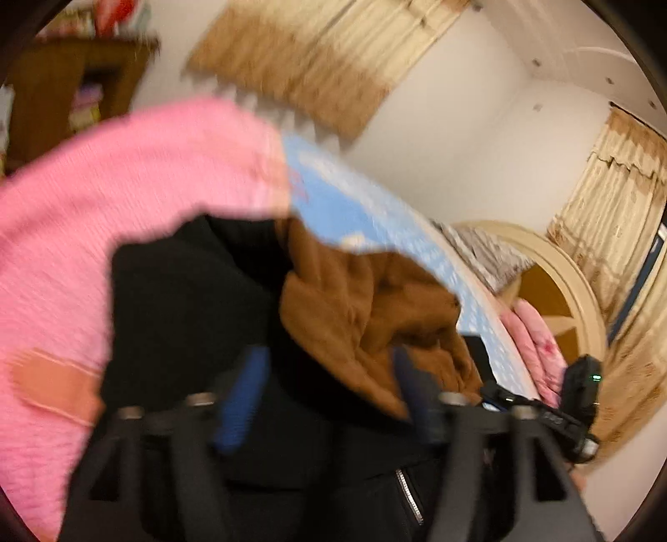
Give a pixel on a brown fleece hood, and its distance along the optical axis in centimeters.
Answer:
(359, 309), 20.5 centimeters

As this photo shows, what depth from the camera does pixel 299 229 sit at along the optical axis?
8.81 inches

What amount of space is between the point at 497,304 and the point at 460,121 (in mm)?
1663

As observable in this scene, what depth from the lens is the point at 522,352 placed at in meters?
0.795

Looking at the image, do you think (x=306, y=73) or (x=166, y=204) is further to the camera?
(x=306, y=73)

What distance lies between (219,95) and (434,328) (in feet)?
6.522

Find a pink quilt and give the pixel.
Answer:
(537, 346)

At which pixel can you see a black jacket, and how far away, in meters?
(187, 300), 0.143 meters

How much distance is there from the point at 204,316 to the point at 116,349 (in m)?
0.060

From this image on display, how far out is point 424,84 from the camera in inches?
56.91

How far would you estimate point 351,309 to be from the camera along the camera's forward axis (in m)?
0.199

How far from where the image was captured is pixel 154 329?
114mm

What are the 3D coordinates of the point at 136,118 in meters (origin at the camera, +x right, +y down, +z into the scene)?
(-0.398, -0.352, 0.338)

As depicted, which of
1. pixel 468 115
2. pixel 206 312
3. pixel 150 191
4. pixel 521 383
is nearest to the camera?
pixel 206 312

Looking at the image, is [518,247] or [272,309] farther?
[518,247]

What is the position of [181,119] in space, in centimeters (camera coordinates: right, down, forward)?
(-34.3, -39.4, 44.0)

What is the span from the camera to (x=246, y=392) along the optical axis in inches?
3.31

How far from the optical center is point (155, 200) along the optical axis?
22.0 cm

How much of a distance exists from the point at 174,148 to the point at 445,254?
1.077 m

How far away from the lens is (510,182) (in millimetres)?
1450
